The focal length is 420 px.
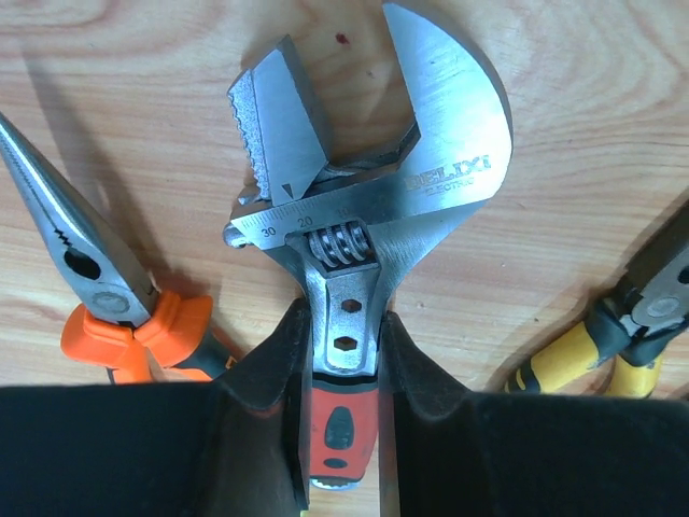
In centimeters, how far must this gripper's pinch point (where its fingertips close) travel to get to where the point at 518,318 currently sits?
6.2

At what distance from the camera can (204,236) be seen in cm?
12.8

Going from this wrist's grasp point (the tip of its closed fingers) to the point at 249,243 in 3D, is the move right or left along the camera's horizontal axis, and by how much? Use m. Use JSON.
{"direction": "left", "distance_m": 0.027}

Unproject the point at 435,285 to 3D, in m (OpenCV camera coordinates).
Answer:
(0.028, 0.008, 0.142)

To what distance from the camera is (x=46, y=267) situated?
0.455ft

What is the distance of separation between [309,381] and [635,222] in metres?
0.106

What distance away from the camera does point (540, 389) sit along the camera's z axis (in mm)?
161

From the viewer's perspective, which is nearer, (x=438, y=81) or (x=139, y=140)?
(x=438, y=81)

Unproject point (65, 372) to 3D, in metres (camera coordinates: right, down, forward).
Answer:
(-0.126, 0.049, 0.184)

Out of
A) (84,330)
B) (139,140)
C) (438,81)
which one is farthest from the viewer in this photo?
(84,330)

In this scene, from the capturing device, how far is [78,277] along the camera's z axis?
0.372ft

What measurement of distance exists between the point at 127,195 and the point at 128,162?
11mm

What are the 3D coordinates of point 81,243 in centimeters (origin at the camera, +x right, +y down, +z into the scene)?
(-6.8, -0.5, 10.5)

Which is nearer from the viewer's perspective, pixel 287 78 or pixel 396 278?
pixel 287 78

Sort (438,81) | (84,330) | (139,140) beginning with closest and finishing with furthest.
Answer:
(438,81) < (139,140) < (84,330)

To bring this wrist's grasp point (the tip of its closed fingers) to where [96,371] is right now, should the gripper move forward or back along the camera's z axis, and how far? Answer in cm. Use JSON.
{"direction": "forward", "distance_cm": 3.3}

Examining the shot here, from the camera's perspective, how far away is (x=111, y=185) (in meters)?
0.116

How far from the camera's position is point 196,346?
0.130 metres

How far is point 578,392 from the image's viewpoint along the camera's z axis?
189mm

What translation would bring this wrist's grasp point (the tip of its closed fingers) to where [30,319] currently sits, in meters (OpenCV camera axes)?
(-0.121, 0.003, 0.009)

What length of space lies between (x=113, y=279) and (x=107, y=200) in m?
0.023

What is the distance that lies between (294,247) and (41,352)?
0.138m

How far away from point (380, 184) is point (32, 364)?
0.179 metres

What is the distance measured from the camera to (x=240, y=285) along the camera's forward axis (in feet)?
0.470

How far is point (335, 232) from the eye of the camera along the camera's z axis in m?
0.105

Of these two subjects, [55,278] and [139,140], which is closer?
[139,140]

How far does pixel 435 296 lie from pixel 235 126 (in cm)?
8.5
